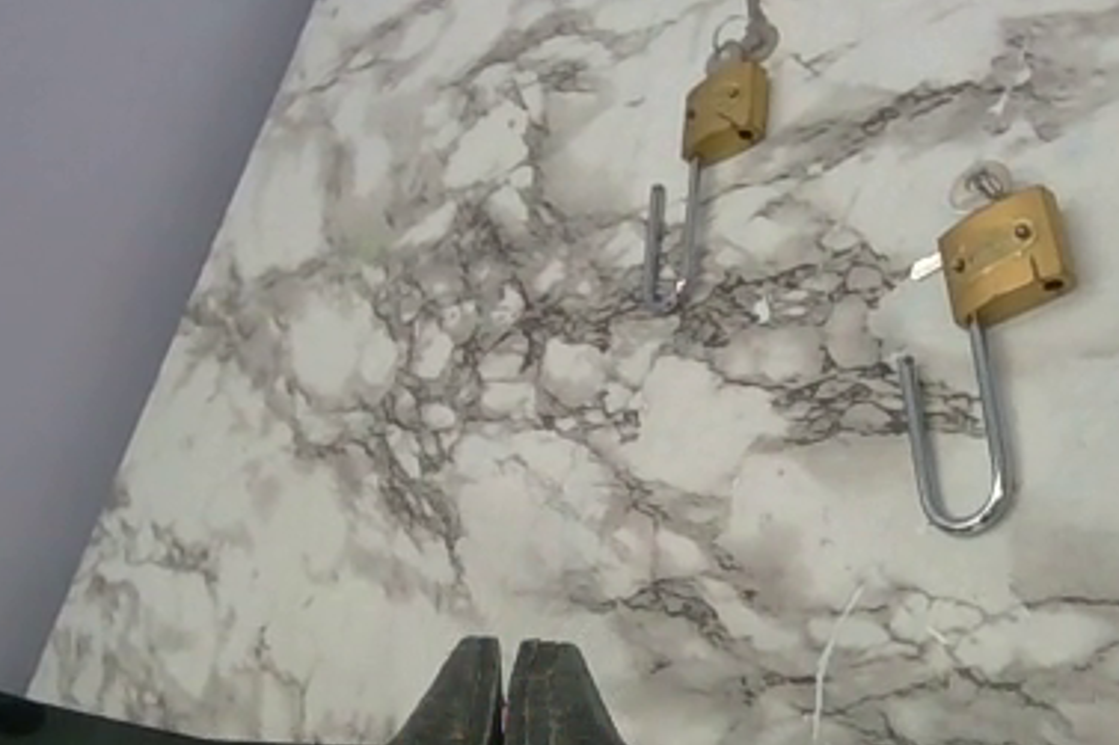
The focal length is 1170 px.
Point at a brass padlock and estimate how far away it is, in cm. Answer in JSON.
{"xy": [725, 111], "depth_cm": 38.1}
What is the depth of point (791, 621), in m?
0.314
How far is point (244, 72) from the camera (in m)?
0.723
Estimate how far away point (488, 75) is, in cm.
52.6
